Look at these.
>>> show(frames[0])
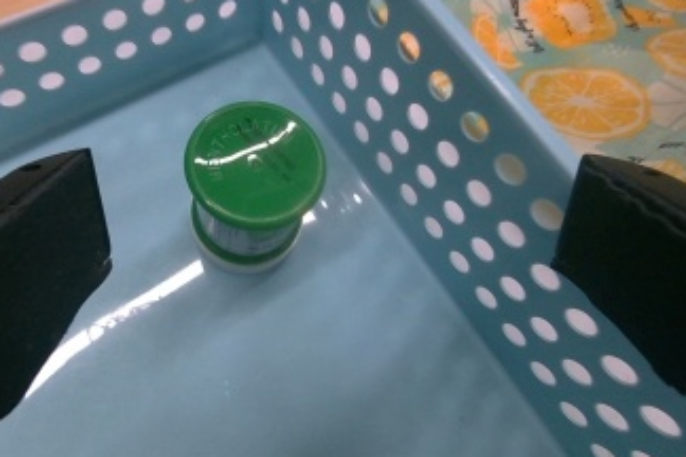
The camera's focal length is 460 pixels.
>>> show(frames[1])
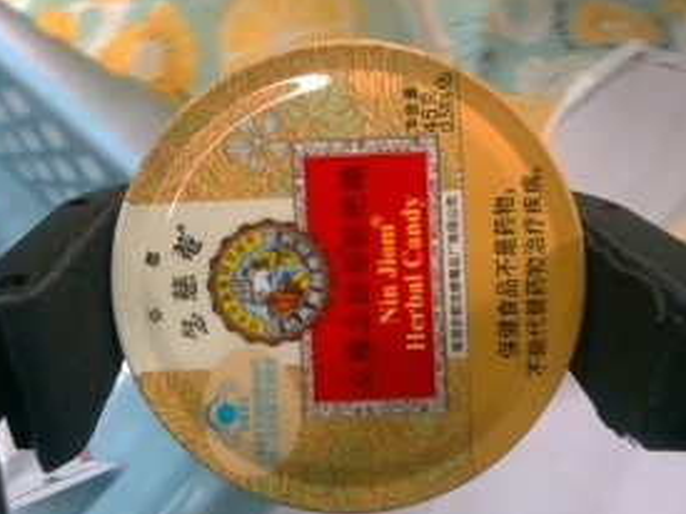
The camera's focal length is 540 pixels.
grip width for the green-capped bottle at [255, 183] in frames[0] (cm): 3.7
